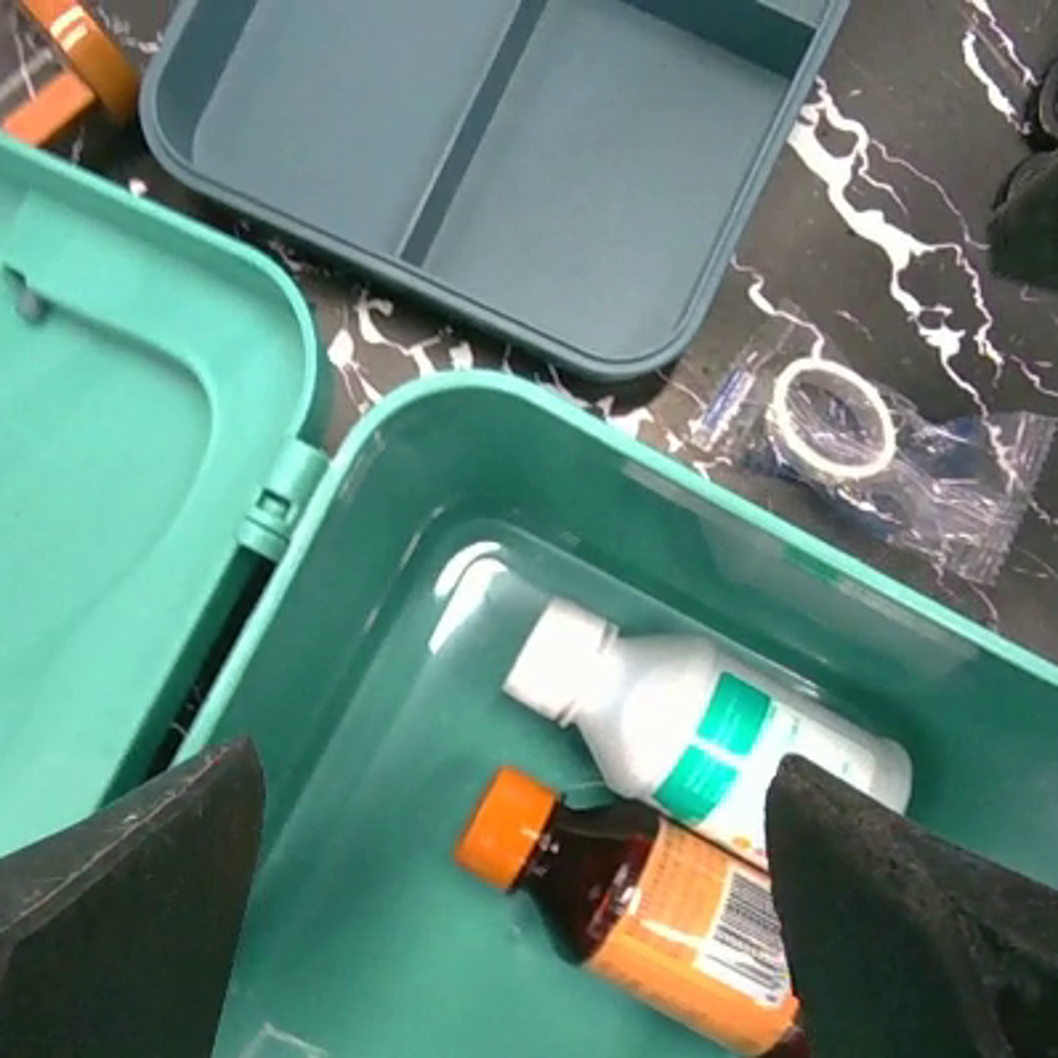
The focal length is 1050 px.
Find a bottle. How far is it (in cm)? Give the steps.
Position in the image: (649, 905)
Edge pixels: (614, 981), (695, 838)
Size in pixels = sqrt((695 - 614)**2 + (981 - 838)**2) = 164 px
Actual size ~ 3.9 cm
Distance from the camera = focal length * actual size / size in pixels = 1050 * 3.9 / 164 = 25.0 cm
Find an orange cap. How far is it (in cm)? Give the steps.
Position in the image: (495, 849)
Edge pixels: (481, 876), (530, 776)
Size in pixels = sqrt((530 - 481)**2 + (876 - 776)**2) = 111 px
Actual size ~ 2.7 cm
Distance from the camera = focal length * actual size / size in pixels = 1050 * 2.7 / 111 = 25.5 cm
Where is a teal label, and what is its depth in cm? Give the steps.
Position in the image: (695, 785)
Edge pixels: (678, 818), (751, 685)
Size in pixels = sqrt((751 - 678)**2 + (818 - 685)**2) = 152 px
Actual size ~ 3.7 cm
Distance from the camera = focal length * actual size / size in pixels = 1050 * 3.7 / 152 = 25.6 cm
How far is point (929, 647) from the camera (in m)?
0.183
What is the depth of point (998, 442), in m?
0.275
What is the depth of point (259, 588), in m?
0.180
